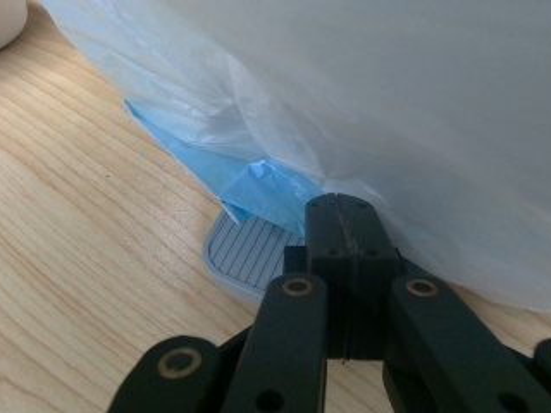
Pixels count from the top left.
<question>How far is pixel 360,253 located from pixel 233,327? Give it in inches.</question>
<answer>2.6</answer>
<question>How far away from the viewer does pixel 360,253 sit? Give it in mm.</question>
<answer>76</answer>
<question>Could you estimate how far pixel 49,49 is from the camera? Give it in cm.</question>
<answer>24.5</answer>
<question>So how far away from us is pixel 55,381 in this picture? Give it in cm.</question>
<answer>12.2</answer>
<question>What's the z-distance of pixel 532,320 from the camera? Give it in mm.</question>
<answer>115</answer>
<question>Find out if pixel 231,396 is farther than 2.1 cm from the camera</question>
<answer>Yes.</answer>
